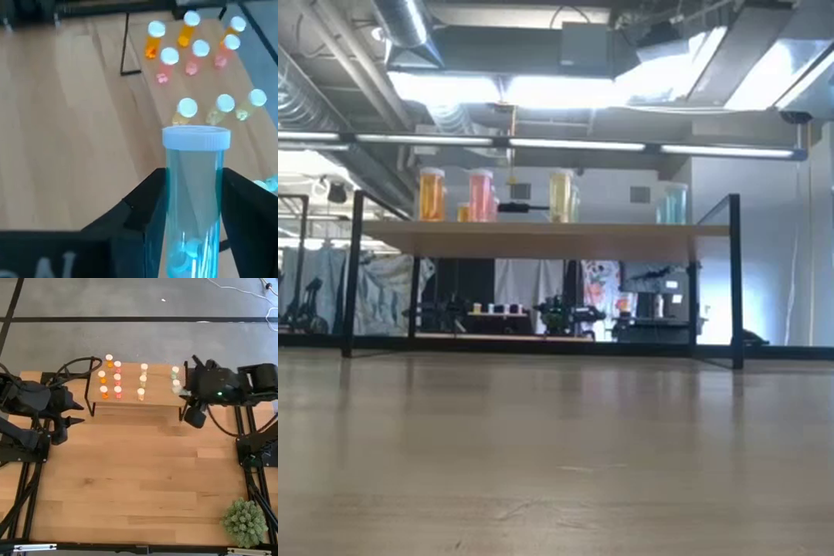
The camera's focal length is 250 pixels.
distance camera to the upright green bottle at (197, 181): 96 millimeters.
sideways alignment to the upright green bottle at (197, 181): 2 millimeters right.
